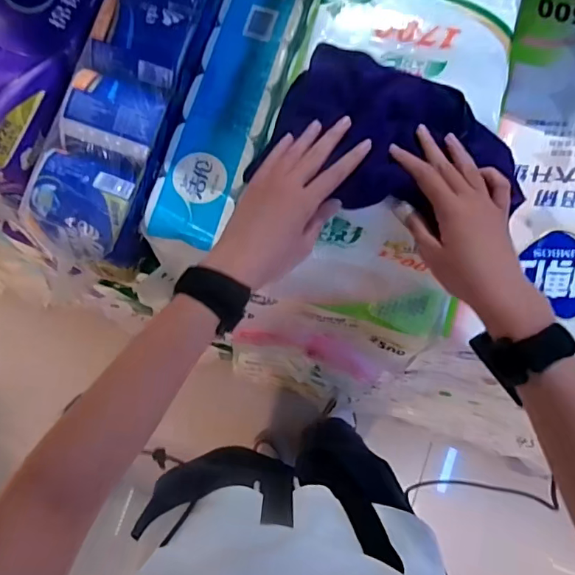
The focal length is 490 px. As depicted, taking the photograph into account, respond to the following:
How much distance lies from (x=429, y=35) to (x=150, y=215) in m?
0.34

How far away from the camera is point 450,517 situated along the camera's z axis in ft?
4.76

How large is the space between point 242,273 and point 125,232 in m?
0.21

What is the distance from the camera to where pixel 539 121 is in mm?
624

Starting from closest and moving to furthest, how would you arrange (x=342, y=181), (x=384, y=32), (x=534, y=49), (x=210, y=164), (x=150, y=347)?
1. (x=150, y=347)
2. (x=342, y=181)
3. (x=384, y=32)
4. (x=210, y=164)
5. (x=534, y=49)

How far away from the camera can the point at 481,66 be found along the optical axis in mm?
496

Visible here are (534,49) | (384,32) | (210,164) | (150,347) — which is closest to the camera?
(150,347)

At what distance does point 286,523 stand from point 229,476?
17.4cm

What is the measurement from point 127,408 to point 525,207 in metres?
0.50

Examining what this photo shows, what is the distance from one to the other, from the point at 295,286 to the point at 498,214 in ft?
0.72

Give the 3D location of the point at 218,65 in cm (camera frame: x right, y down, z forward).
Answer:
(-8.6, -26.9, 61.0)

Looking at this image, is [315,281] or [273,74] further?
[273,74]

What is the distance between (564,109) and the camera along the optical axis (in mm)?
631

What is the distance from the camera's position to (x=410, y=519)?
1.668ft

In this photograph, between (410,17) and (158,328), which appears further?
(410,17)

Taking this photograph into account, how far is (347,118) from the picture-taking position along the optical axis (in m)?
0.46

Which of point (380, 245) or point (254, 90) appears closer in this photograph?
point (380, 245)

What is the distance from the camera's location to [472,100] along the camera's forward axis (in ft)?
1.59

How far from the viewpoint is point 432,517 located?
4.848ft

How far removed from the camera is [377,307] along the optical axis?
0.55m

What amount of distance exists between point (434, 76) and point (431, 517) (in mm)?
1378

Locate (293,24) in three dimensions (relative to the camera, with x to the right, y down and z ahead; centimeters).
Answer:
(0.5, -32.3, 62.9)

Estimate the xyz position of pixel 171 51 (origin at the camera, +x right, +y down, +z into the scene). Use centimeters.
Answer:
(-12.9, -25.8, 54.7)
